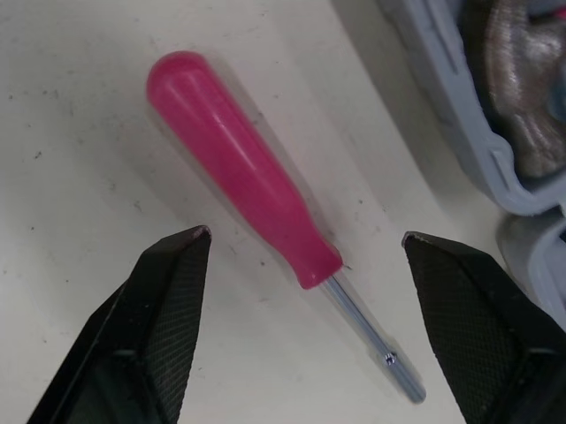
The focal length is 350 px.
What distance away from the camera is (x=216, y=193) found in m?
0.12

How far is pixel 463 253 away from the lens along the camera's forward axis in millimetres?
76

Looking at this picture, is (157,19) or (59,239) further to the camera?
(59,239)

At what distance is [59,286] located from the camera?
0.13m

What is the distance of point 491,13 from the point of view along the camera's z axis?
0.294 feet

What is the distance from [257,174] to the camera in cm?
10.4

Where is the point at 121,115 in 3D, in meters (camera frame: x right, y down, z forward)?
(-0.050, -0.031, 0.108)

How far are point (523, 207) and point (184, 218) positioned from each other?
0.367 ft

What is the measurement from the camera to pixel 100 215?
0.389 ft

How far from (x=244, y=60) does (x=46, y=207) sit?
8.2 centimetres

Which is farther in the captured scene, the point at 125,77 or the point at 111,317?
the point at 125,77

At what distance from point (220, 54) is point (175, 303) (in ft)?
0.25

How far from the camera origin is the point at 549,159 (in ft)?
0.35

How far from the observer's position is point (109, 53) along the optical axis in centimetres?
10.2

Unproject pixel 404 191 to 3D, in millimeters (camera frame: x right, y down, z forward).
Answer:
(44, -9, 124)

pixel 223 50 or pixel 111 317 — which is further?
pixel 223 50

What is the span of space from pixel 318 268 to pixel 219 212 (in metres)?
0.04

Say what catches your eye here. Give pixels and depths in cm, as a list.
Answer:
- pink screwdriver (248,168): 10.4 cm
